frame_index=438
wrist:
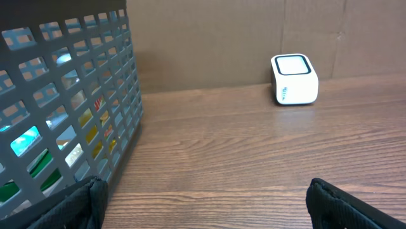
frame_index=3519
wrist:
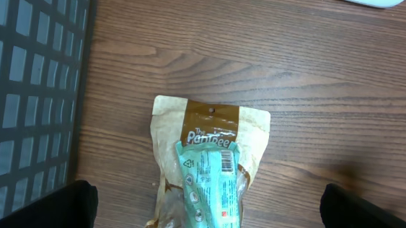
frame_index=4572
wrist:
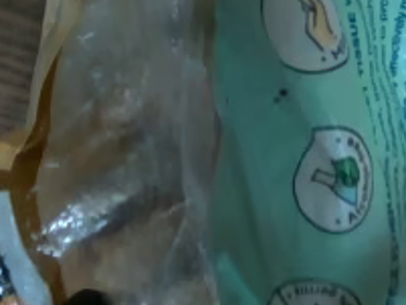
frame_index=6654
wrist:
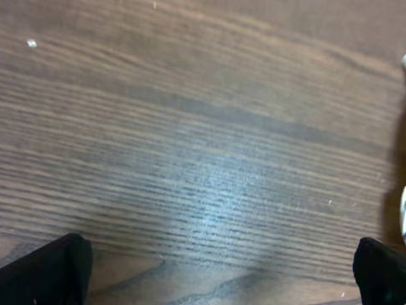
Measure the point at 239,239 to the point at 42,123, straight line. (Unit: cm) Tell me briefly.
Somewhere around 12.0cm.

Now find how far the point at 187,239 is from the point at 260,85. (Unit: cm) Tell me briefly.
Around 10.5cm.

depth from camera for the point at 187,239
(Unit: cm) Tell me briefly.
It's 14.1cm away.

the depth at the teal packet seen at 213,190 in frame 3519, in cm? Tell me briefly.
That's 26.5cm.

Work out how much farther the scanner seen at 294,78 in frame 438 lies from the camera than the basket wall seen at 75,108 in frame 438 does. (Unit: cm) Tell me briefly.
That's about 24.7cm.

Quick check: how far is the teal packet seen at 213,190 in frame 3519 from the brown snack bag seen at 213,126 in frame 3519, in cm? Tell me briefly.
Around 7.7cm, point to point.

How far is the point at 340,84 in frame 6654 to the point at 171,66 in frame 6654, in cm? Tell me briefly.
About 11.9cm.

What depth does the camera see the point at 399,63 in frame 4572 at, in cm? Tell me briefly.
Roughly 8.7cm.

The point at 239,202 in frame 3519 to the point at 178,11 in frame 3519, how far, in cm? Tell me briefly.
I get 26.7cm.

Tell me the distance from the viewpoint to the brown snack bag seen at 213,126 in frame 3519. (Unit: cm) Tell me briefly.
Its depth is about 29.2cm.

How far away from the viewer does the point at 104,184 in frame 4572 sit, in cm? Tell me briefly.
It's about 12.6cm away.

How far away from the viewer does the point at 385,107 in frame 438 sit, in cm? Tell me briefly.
Roughly 42.9cm.

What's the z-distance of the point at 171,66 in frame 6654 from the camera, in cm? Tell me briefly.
Maybe 17.0cm.

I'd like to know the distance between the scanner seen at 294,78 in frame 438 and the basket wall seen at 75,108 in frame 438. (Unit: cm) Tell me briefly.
They're about 42.0cm apart.

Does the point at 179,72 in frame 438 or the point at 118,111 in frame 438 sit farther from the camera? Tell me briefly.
I'd go with the point at 179,72 in frame 438.

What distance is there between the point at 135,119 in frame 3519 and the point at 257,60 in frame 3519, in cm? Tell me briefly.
About 18.4cm, straight-line.

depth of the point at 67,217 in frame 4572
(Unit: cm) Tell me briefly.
I'd say 12.7cm.

